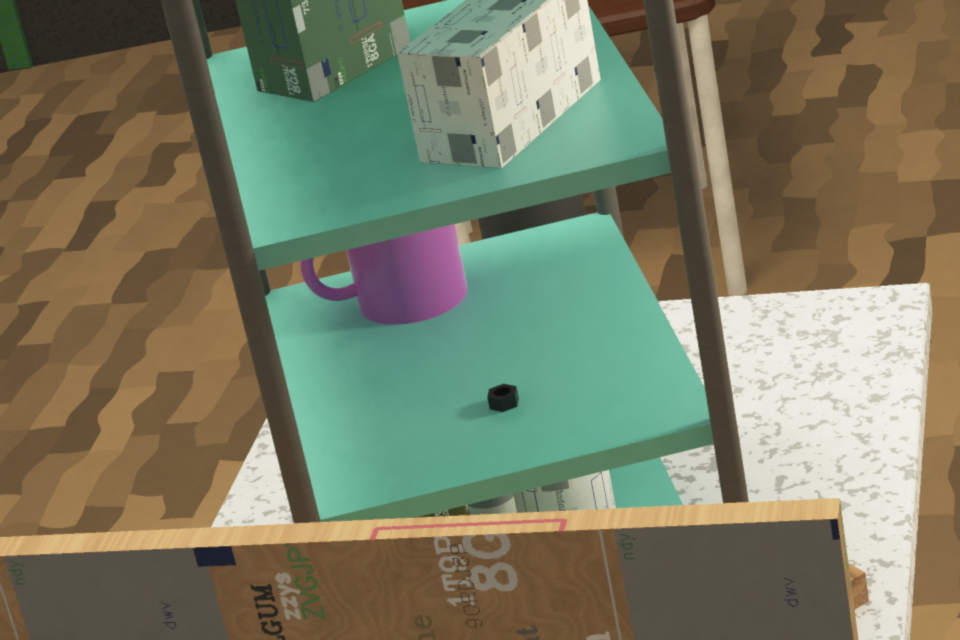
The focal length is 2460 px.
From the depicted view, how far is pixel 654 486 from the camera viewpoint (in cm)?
192.9

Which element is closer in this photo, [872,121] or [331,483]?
[331,483]

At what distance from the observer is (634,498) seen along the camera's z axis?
191.9 cm

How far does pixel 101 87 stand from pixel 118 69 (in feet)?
0.286

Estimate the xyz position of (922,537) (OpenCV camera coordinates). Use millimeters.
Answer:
(528, 259, 2932)

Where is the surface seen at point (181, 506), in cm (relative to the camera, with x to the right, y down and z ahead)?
(-40.2, 25.1, 331.0)

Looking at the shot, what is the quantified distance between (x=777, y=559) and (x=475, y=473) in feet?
1.089

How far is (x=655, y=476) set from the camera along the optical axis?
1.942 metres

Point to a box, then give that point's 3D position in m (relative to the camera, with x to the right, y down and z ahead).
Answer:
(496, 77), at (0.010, -0.150, 1.522)

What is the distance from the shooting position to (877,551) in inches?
71.77

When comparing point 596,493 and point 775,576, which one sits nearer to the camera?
point 775,576

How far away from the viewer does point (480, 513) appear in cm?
192.0

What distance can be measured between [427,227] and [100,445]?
206.6 centimetres

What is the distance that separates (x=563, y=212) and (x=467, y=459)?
411 mm

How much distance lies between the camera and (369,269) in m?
1.800

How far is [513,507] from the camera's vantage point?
75.85 inches

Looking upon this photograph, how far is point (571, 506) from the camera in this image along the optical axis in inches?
71.55
